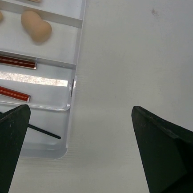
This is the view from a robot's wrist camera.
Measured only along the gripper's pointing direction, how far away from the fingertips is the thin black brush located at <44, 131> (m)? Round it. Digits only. 0.05
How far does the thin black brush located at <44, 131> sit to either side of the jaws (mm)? left: 68
